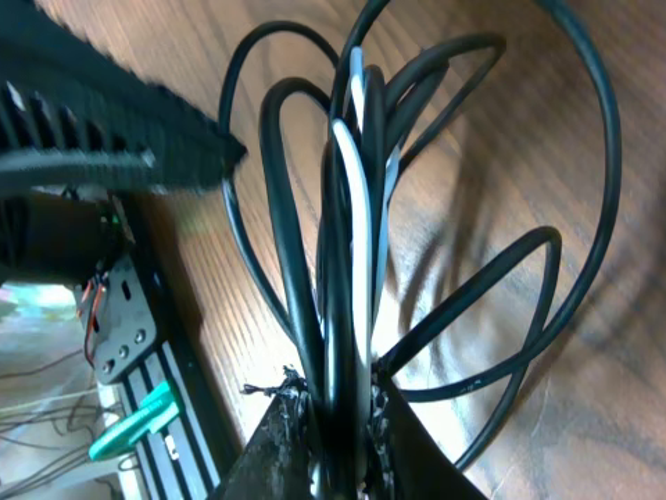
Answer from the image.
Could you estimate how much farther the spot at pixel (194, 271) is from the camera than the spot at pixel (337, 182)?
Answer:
About 21.4 centimetres
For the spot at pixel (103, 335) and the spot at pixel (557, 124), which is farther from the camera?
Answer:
The spot at pixel (103, 335)
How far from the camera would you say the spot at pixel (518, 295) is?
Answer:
About 20.2 centimetres
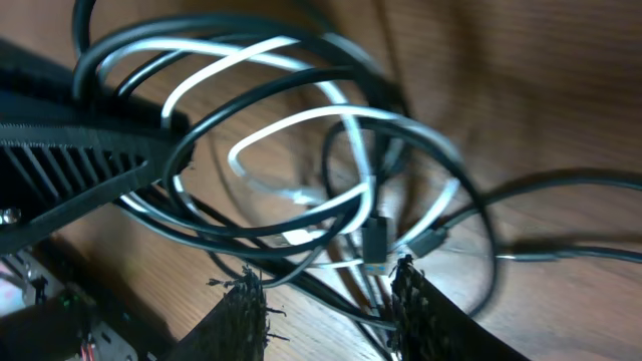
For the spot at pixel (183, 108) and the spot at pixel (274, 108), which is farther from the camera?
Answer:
The spot at pixel (183, 108)
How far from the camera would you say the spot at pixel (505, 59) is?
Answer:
About 15.7 centimetres
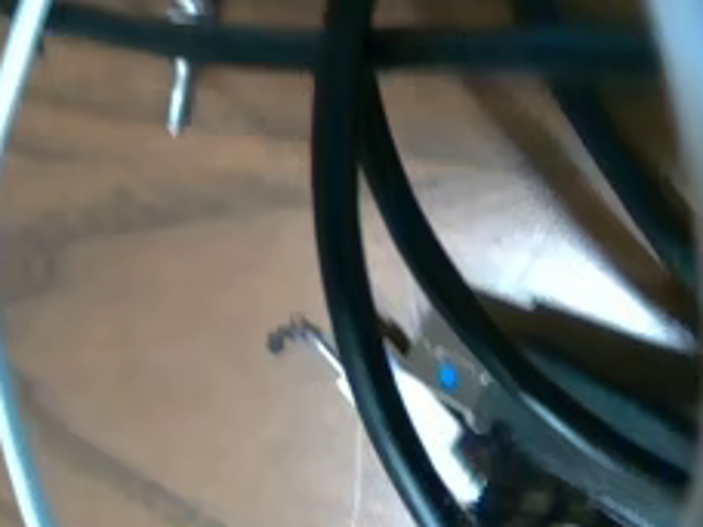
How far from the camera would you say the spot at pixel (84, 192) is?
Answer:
About 16.5 centimetres
